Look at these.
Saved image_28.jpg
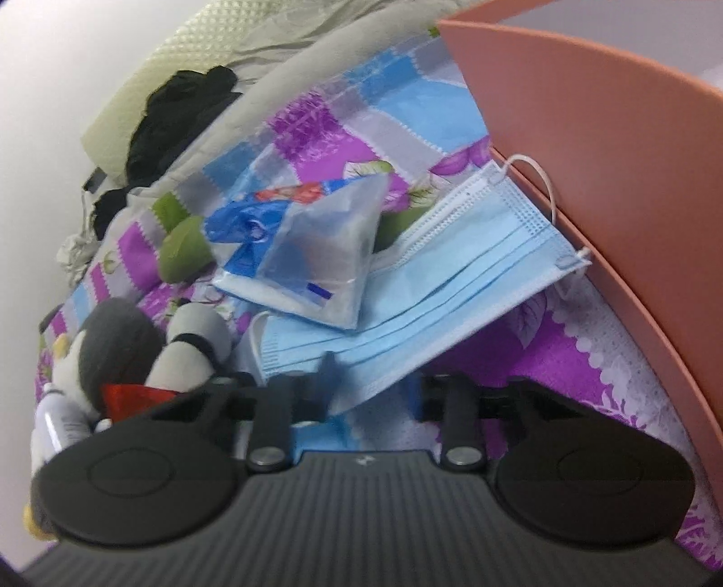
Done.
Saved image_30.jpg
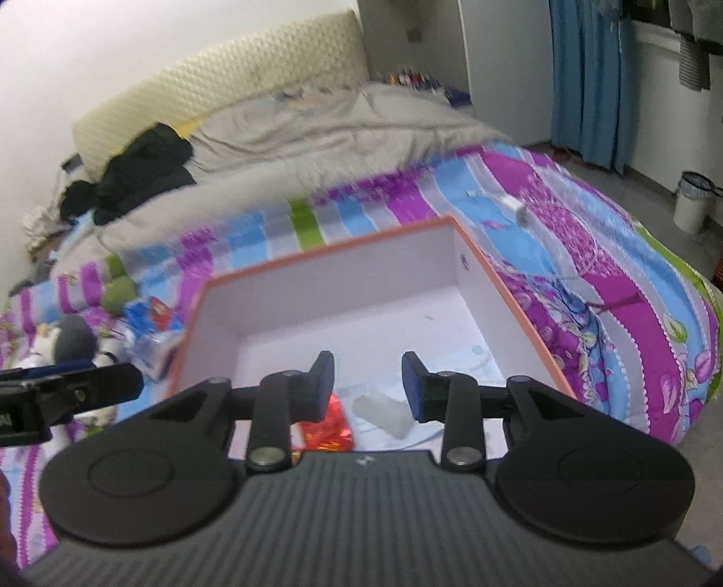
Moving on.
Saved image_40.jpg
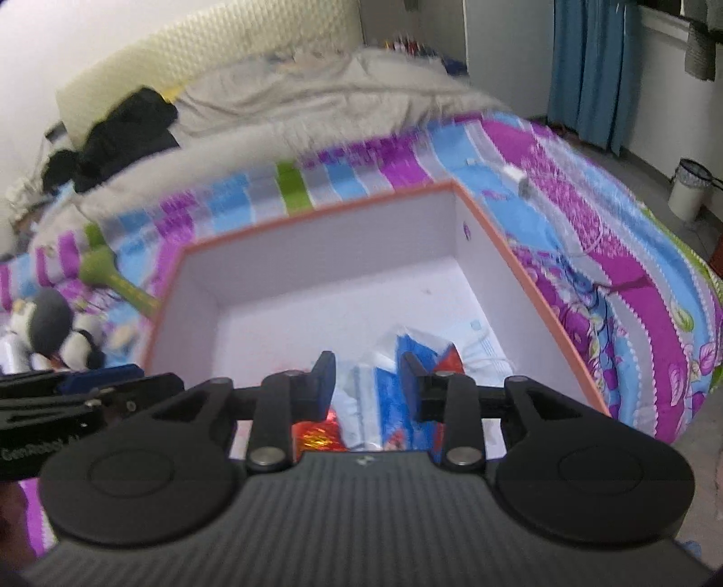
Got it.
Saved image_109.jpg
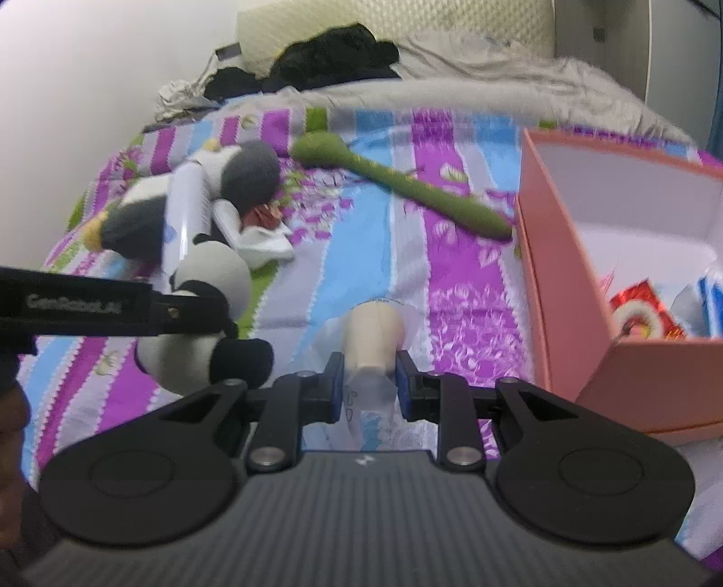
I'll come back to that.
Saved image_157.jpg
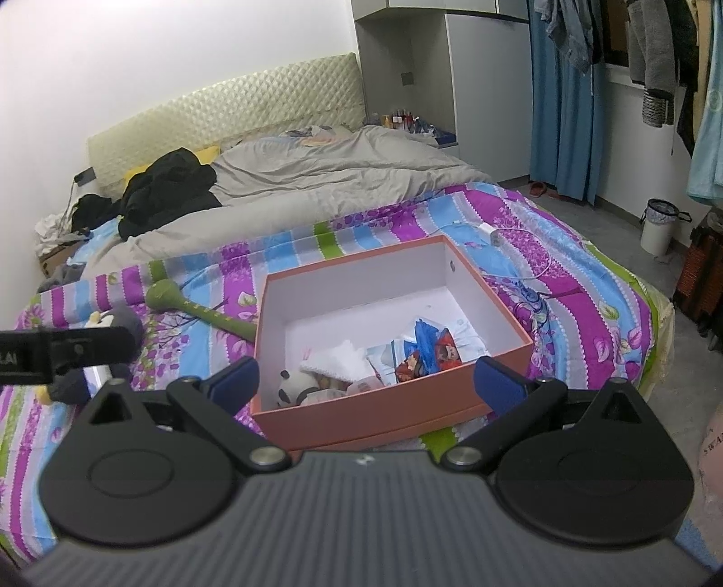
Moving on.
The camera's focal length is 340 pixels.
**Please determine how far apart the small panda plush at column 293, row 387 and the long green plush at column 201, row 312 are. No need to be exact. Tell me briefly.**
Roughly 37 cm in a straight line.

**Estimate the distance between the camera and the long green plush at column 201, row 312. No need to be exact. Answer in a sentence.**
It's 68 cm away.

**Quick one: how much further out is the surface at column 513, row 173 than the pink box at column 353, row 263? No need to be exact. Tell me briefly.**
Around 165 cm, I think.

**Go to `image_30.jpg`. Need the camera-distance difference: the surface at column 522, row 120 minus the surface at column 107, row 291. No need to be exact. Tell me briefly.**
Roughly 121 cm.

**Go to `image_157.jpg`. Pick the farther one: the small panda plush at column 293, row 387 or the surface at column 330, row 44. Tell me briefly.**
Farther: the surface at column 330, row 44

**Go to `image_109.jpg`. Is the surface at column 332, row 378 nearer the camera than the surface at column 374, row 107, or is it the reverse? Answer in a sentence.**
The surface at column 332, row 378 is closer to the camera.

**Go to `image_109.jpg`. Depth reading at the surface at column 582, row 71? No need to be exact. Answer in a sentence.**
That's 85 cm.

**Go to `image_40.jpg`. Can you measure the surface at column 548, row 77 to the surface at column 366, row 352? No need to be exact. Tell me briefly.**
Estimated: 229 cm.

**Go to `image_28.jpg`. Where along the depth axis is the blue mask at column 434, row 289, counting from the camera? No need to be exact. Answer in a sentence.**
I'd say 17 cm.

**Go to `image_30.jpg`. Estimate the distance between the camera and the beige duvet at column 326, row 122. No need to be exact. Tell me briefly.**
Estimated at 95 cm.

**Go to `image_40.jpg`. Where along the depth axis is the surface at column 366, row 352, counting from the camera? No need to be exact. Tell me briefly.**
Depth: 36 cm.

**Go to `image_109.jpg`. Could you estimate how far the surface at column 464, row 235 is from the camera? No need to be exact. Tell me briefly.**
Depth: 39 cm.

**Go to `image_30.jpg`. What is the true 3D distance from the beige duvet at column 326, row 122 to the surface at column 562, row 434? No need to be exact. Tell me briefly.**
Roughly 104 cm.

